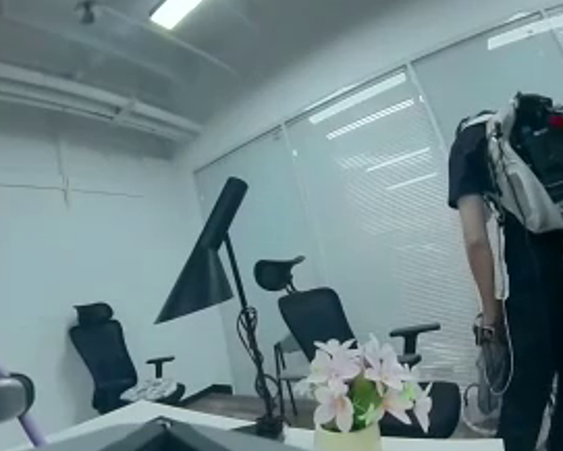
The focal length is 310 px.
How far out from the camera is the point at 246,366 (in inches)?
108.81

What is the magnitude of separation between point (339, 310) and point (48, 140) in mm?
2649

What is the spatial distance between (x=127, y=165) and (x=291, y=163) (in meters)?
1.59

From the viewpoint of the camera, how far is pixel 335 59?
261.1cm

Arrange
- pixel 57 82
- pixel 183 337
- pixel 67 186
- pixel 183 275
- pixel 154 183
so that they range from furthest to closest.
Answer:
pixel 154 183
pixel 183 337
pixel 67 186
pixel 57 82
pixel 183 275

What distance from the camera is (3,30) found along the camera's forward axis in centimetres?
180.1

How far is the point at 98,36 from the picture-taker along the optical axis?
7.532ft

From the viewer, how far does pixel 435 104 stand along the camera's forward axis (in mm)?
2255

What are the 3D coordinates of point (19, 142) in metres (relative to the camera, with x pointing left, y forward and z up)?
(2.062, 1.983, 0.787)

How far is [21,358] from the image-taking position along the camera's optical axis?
1.50m

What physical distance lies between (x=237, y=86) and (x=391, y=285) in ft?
7.50

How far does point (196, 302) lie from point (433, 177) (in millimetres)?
2160

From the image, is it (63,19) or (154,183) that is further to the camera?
(154,183)

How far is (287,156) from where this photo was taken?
9.221 ft

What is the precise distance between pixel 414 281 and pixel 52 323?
2639 mm

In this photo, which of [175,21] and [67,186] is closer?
[175,21]

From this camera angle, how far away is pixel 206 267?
54.8 centimetres

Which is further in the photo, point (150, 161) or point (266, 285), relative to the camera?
point (150, 161)

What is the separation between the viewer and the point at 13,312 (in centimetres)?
155.9

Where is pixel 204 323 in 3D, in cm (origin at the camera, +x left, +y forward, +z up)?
(74.0, 297.7, -97.6)

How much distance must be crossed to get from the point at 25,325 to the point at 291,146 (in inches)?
100.93

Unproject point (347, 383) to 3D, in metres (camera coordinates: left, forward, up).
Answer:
(-0.101, 0.413, -0.212)

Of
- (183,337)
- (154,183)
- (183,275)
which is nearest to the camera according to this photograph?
(183,275)
